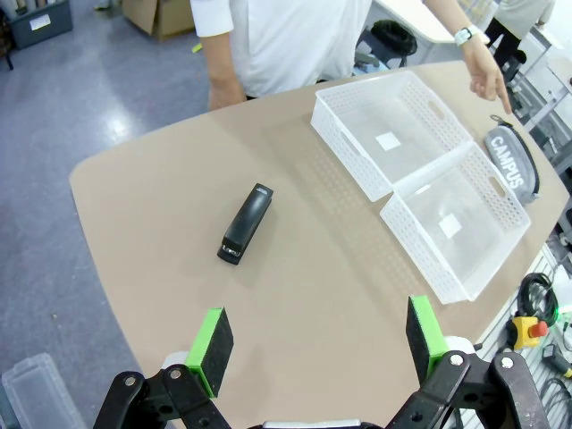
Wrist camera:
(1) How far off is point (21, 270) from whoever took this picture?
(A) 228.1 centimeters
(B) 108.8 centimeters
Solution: (B)
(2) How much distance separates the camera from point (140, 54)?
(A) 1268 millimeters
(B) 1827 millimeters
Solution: (B)
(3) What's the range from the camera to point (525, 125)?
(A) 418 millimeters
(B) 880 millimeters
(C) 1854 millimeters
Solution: (C)
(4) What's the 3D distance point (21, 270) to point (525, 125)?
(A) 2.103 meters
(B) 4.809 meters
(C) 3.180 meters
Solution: (C)
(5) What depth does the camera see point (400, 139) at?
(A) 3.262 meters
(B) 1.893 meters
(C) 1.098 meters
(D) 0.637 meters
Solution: (D)
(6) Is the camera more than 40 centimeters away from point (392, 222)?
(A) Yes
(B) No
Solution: (A)
